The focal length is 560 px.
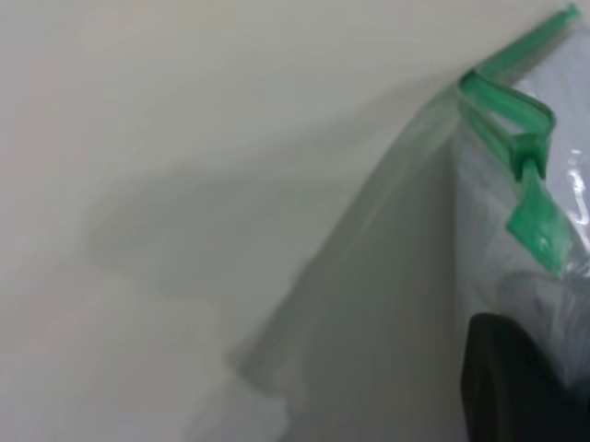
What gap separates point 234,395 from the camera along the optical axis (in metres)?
0.15

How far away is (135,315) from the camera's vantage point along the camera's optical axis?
0.15 meters

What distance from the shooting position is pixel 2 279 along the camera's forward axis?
136 mm

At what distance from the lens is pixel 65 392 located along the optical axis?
0.13 metres

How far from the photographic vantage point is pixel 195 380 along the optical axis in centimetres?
14.6

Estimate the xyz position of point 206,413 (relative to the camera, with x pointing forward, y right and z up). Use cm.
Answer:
(14.3, -2.4, -4.7)

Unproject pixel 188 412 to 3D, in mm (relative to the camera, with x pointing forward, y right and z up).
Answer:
(140, -28, -46)

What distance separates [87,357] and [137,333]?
13 millimetres

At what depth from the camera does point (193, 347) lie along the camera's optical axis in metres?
0.15

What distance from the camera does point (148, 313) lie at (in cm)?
14.8

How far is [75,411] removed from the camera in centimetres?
13.0

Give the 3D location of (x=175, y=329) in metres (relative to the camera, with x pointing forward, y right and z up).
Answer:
(0.150, -0.033, -0.027)

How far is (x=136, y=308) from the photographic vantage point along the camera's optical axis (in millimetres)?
148
